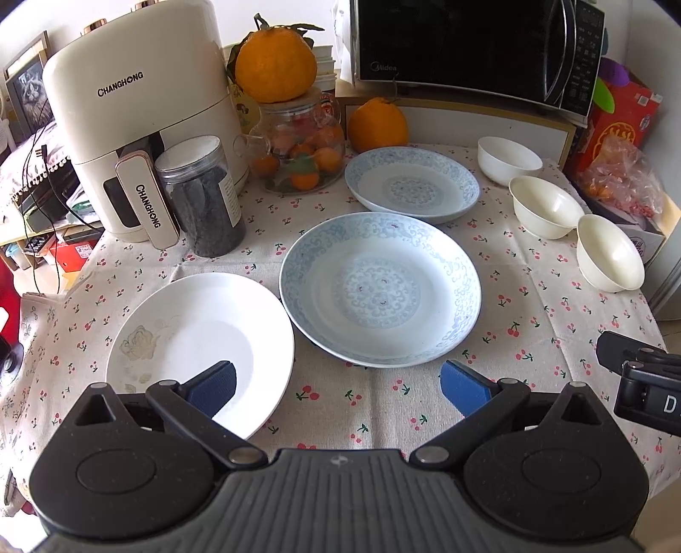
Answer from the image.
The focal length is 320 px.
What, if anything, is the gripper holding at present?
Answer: The gripper is not holding anything; its jaws are open and apart.
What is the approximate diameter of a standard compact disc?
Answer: A standard compact disc is approximately 12 centimetres in diameter.
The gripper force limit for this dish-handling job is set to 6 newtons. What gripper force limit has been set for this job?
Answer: The gripper force limit is set to 6 newtons.
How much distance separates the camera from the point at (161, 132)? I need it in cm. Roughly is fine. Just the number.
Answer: 27
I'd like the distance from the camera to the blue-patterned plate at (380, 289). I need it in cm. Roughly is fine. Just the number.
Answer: 29
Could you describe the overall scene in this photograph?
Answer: A table with a small red-and-green print cloth holds several plates and bowls, a dark-filled jar and a glass vessel containing orange fruit. A cream-coloured appliance stands at the left, and a black microwave is at the back. An open black gripper with blue pads occupies the foreground.
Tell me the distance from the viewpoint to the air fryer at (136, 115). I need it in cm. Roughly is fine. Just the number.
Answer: 25
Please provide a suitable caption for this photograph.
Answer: Plates, bowls and kitchen appliances are arranged on a table covered with a printed cloth.
